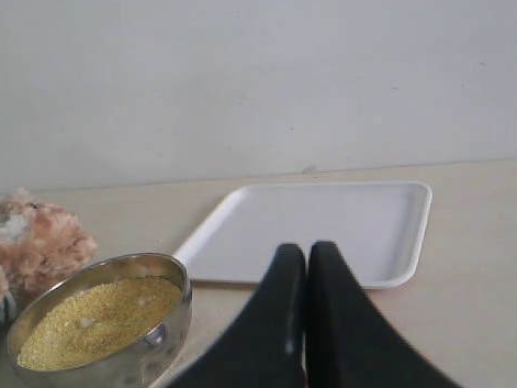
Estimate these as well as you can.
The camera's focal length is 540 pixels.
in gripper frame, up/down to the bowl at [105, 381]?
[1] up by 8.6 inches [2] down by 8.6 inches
2
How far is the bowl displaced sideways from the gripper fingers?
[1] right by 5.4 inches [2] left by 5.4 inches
2
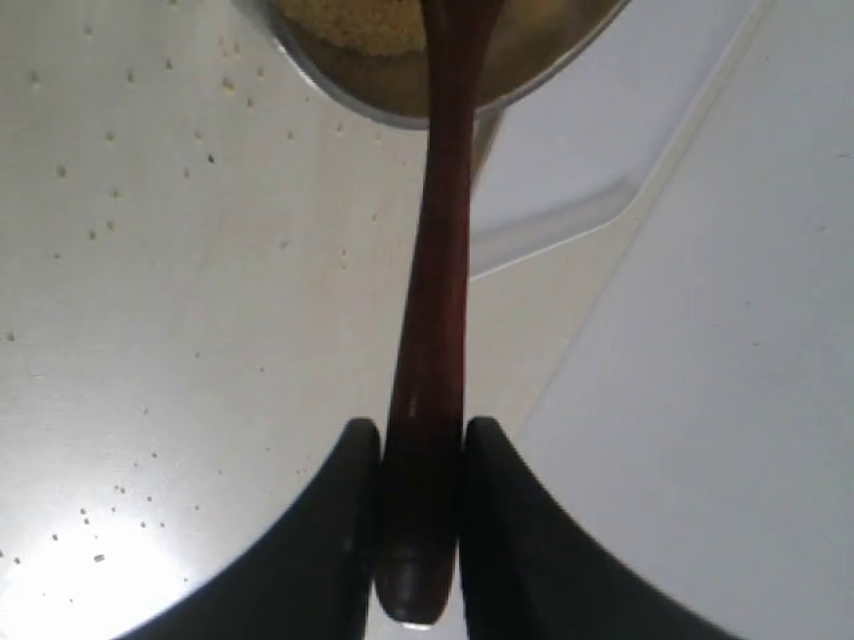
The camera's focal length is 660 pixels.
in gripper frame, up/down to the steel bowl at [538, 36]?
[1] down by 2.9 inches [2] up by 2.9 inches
2
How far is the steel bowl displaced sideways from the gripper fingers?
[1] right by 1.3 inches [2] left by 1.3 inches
1
